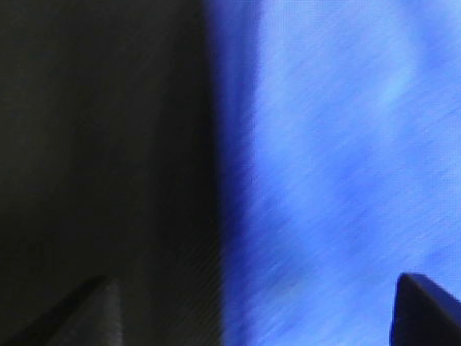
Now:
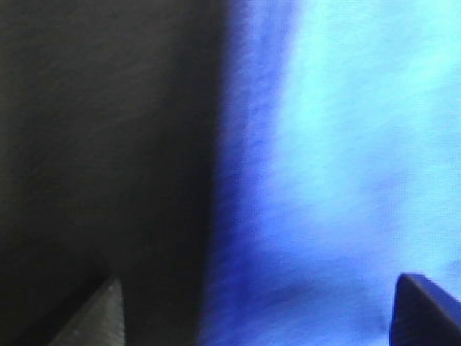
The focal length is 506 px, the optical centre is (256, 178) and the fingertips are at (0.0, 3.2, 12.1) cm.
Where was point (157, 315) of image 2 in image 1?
[184, 304]
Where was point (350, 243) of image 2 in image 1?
[338, 236]
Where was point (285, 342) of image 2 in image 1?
[290, 322]
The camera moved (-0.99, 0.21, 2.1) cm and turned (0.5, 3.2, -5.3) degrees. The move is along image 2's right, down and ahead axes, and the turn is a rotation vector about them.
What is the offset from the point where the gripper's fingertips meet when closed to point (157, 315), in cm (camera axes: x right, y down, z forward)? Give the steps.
Match in image 1: (184, 304)
Lens distortion: small, but the parallax is too slight for a reliable depth
Estimated depth ≈ 12.3 cm
Right of the camera = (x - centre x) · depth / focal length = (157 - 256) · 12.3 / 506 = -2.4 cm
Down from the camera = (y - centre y) · depth / focal length = (315 - 178) · 12.3 / 506 = 3.3 cm
From the fingertips = (right, down, depth) - fingertips = (-2.4, 3.3, 12.3) - (0.0, 3.2, 12.1) = (-2.4, 0.1, 0.2) cm
Would closing now pinch that exact spot? maybe
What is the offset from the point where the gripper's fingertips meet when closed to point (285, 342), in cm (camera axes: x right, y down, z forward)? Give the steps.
Match in image 1: (290, 322)
Lens distortion: small
Without the rotation = (290, 322) rotated by (-0.5, -3.2, 5.3) degrees = (248, 328)
Disparity in x = 248 - 285 = -37 px
Pixels from centre = 248 - 256 = -8 px
Depth = (focal length · move right - pixels from centre · move ahead) / disparity = (506 · (-0.99) - (-8) · 2.1) / (-37) = (-500.94 - (-16.8)) / (-37) = -484.14 / (-37) = 13.1 cm
Right of the camera = (x - centre x) · depth / focal length = (285 - 256) · 13.1 / 506 = 0.8 cm
Down from the camera = (y - centre y) · depth / focal length = (342 - 178) · 13.1 / 506 = 4.2 cm
From the fingertips = (right, down, depth) - fingertips = (0.8, 4.2, 13.1) - (0.0, 3.2, 12.1) = (0.8, 1.0, 1.0) cm
Would closing now pinch that exact spot? maybe
